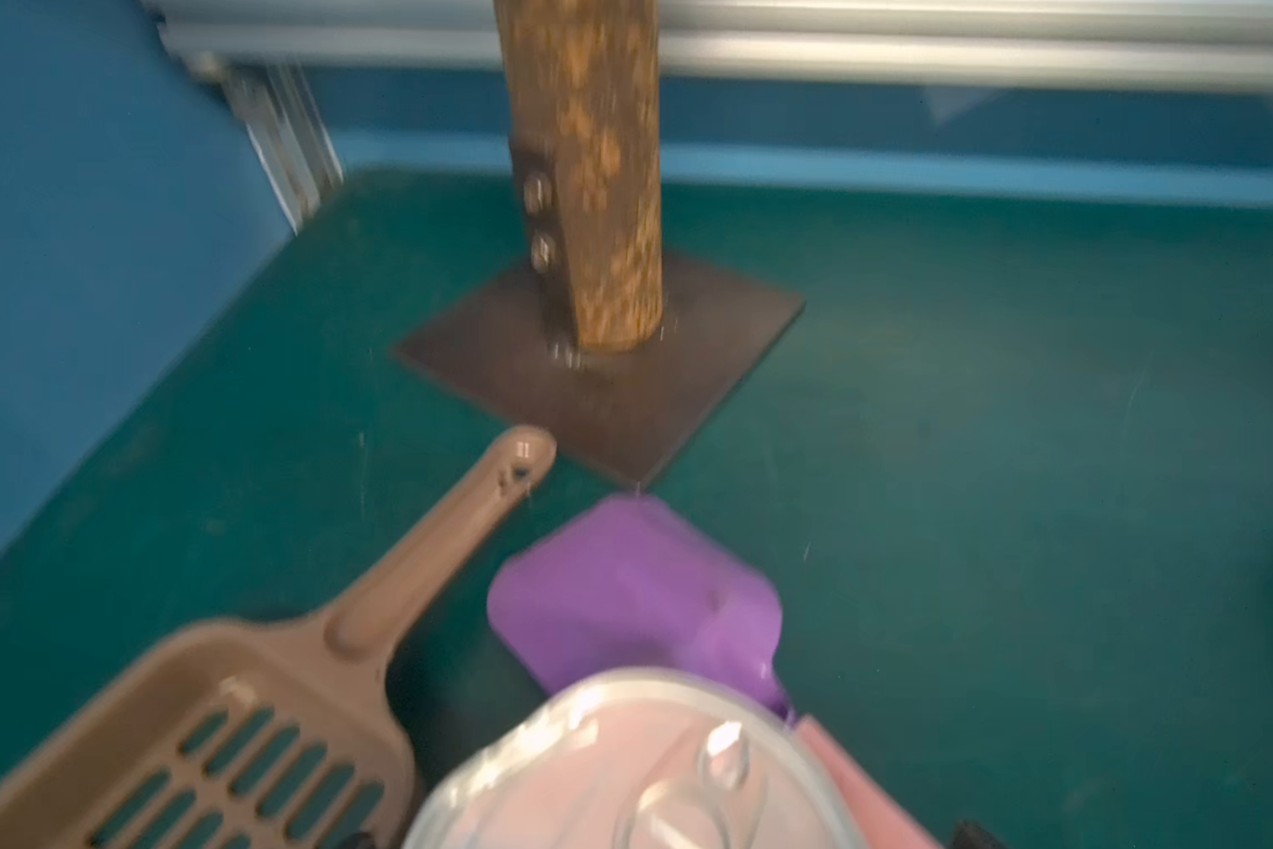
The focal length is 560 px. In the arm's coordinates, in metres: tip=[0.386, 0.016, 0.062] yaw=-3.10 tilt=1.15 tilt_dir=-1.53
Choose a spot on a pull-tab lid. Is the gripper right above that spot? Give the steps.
Pull-tab lid: pixel (640, 845)
Going straight down, the gripper lands at: (661, 827)
Gap right in the image ≈ -0.003 m
Gap up in the image ≈ -0.004 m
Image right, in the arm's axes = (cos(yaw), sin(yaw)) = (cos(-3.10), sin(-3.10)) = (-0.999, -0.042)
Image up, in the arm's axes = (-sin(yaw), cos(yaw)) = (0.042, -0.999)
Move = gap right * image right + gap up * image up = -0.003 * (-0.999, -0.042) + (-0.004) * (0.042, -0.999) = (0.003, 0.004) m
Target = tip + move = (0.386, 0.016) + (0.003, 0.004) = (0.389, 0.020) m
Distance to move = sqrt(0.003^2 + 0.004^2) = 0.005 m
Lined up (within 0.02 m)? 0.005 < 0.02, so yes
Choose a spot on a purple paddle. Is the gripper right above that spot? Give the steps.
Purple paddle: pixel (631, 599)
Going straight down, the gripper lands at: (661, 827)
Gap right in the image ≈ -0.008 m
Gap up in the image ≈ 0.060 m
Image right, in the arm's axes = (cos(yaw), sin(yaw)) = (cos(-3.10), sin(-3.10)) = (-0.999, -0.042)
Image up, in the arm's axes = (-sin(yaw), cos(yaw)) = (0.042, -0.999)
Move = gap right * image right + gap up * image up = -0.008 * (-0.999, -0.042) + 0.060 * (0.042, -0.999) = (0.011, -0.060) m
Target = tip + move = (0.386, 0.016) + (0.011, -0.060) = (0.397, -0.044) m
Distance to move = sqrt(0.011^2 + (-0.060)^2) = 0.061 m
Lined up (within 0.02 m)? 0.061 >= 0.02, so no
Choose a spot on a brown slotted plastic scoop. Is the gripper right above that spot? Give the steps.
Brown slotted plastic scoop: pixel (149, 801)
Going straight down, the gripper lands at: (661, 827)
Gap right in the image ≈ -0.131 m
Gap up in the image ≈ 0.016 m
Image right, in the arm's axes = (cos(yaw), sin(yaw)) = (cos(-3.10), sin(-3.10)) = (-0.999, -0.042)
Image up, in the arm's axes = (-sin(yaw), cos(yaw)) = (0.042, -0.999)
Move = gap right * image right + gap up * image up = -0.131 * (-0.999, -0.042) + 0.016 * (0.042, -0.999) = (0.132, -0.010) m
Target = tip + move = (0.386, 0.016) + (0.132, -0.010) = (0.518, 0.006) m
Distance to move = sqrt(0.132^2 + (-0.010)^2) = 0.132 m
Lined up (within 0.02 m)? 0.132 >= 0.02, so no
